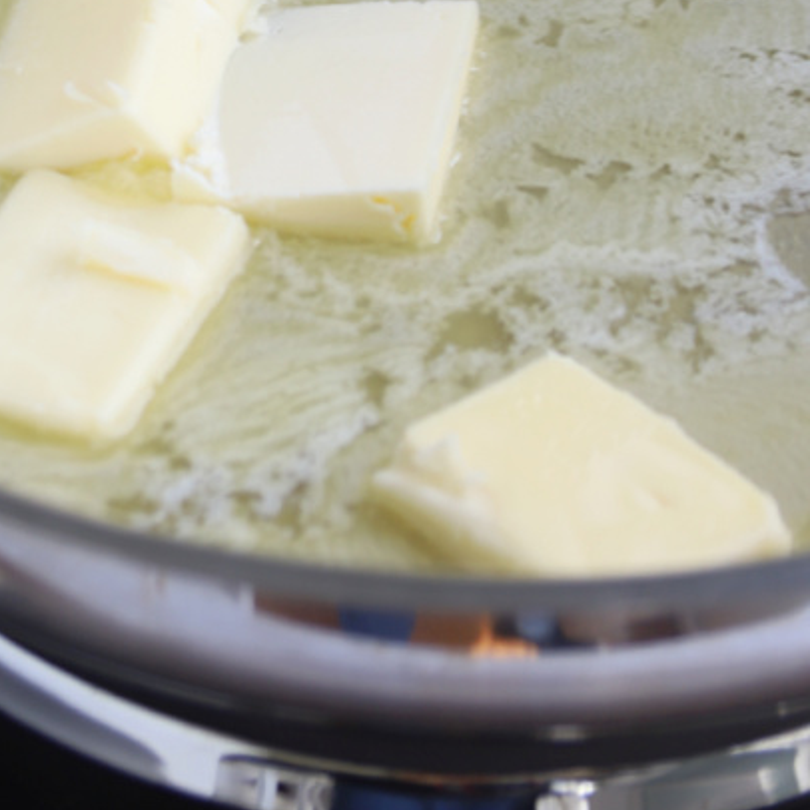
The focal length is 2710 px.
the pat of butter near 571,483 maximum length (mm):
43
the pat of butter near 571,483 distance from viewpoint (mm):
299
